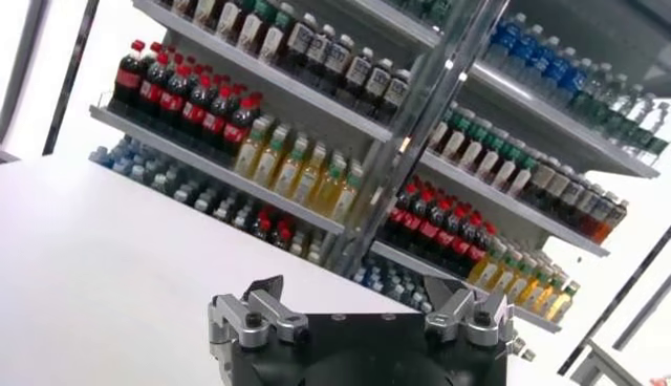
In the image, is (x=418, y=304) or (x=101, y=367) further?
(x=418, y=304)

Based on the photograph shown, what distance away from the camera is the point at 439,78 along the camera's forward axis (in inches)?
39.82

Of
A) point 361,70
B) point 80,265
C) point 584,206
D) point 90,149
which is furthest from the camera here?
point 90,149

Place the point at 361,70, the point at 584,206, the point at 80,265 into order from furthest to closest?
the point at 584,206 → the point at 361,70 → the point at 80,265

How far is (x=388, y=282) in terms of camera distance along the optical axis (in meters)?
1.350

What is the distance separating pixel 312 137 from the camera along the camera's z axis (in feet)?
4.348

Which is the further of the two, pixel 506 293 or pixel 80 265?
pixel 506 293

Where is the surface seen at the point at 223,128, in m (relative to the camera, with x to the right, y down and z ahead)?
(-0.375, -0.221, 1.123)

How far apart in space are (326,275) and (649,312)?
2.615 m

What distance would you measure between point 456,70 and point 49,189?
0.975m

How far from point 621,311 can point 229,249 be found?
268.3 centimetres

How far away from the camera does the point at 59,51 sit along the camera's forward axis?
157.3cm

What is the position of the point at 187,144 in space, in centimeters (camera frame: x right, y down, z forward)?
(-49.6, -17.0, 112.3)

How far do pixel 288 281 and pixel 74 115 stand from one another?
1564mm

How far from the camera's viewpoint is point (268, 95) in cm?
139.2

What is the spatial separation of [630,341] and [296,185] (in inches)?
100.87

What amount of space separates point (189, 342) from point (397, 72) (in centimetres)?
103.2

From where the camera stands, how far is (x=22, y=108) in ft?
5.346

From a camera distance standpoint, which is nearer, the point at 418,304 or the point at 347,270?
the point at 347,270

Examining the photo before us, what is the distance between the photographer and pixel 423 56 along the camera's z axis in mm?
1157

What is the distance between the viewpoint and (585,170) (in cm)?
161.7

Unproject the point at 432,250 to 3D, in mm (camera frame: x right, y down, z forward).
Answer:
(350, 201, 1286)

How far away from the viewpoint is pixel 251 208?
132.1cm
